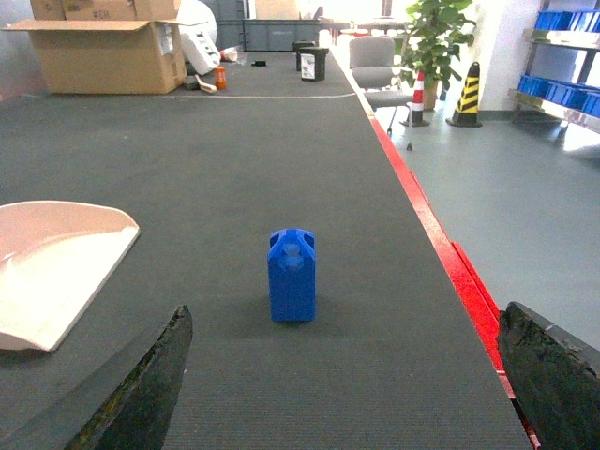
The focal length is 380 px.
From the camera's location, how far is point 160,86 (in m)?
1.43

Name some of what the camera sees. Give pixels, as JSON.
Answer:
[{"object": "office chair", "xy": [375, 64]}]

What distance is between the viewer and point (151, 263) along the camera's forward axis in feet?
1.60

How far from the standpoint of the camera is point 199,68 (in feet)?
6.00

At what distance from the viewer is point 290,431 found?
0.29 meters

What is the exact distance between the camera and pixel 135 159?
2.765 feet

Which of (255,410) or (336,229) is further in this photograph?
(336,229)

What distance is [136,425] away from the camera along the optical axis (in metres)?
0.07

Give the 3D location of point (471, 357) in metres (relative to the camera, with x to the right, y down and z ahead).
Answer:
(0.156, 0.119, 0.354)

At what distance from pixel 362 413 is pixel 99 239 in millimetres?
429

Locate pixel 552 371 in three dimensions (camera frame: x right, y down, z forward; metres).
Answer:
(0.051, 0.029, 0.078)

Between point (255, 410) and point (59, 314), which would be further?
point (59, 314)

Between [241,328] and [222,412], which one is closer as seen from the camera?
[222,412]

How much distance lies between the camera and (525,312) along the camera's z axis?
0.11 meters

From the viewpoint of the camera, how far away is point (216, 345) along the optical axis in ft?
1.21

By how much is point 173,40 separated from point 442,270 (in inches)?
59.46

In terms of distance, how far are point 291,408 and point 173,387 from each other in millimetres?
248

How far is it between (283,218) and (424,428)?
14.89 inches
